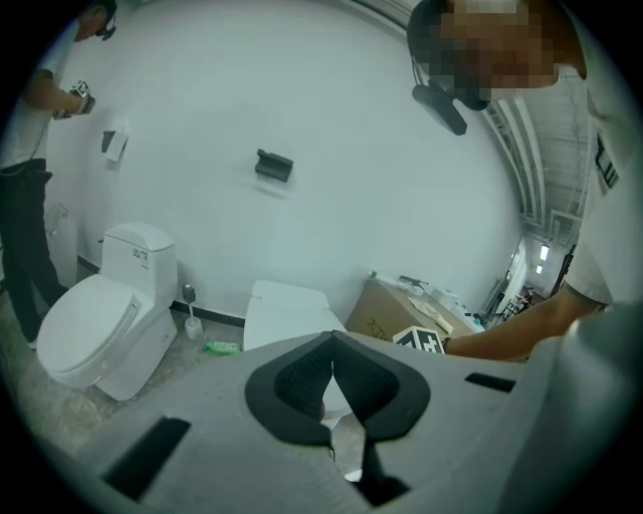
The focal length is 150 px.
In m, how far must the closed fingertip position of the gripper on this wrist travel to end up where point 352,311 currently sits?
1.097

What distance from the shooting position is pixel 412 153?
2.508 feet

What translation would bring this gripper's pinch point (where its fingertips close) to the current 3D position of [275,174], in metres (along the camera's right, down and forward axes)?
(-0.241, -0.444, 0.533)

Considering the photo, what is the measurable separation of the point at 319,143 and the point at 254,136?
32.5cm

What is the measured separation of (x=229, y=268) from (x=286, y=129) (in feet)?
2.649

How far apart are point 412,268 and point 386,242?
377 mm

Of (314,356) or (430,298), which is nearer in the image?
(314,356)

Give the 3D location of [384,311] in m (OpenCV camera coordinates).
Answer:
(0.343, 0.319, 0.826)

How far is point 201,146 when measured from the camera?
0.525 metres

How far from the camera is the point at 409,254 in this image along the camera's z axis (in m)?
1.050

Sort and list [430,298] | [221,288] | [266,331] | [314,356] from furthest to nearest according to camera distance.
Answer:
[430,298] > [221,288] > [266,331] > [314,356]

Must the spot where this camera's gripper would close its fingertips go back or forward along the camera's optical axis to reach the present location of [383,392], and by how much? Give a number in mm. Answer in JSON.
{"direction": "back", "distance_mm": 53}

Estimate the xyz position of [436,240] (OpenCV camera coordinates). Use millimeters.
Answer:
(899, -136, 1067)

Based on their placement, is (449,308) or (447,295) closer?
(447,295)

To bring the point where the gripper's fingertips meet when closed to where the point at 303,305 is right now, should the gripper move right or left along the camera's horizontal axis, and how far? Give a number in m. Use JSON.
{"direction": "left", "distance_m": 0.111}

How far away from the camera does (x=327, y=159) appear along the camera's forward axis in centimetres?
69.9

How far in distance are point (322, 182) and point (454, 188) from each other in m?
1.069

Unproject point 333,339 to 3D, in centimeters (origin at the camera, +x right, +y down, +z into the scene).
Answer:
(0.5, 5.8, 9.8)

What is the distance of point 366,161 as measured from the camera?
2.428 ft

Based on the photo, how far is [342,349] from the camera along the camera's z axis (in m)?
0.090

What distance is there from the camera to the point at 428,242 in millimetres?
1053

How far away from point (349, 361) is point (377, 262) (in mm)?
985

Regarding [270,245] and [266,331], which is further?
[270,245]

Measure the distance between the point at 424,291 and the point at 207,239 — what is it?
1.613 meters

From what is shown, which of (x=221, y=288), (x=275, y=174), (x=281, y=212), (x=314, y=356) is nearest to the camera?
(x=314, y=356)

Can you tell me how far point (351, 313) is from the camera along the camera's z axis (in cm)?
113.2

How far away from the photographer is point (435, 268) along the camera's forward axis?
3.905 ft
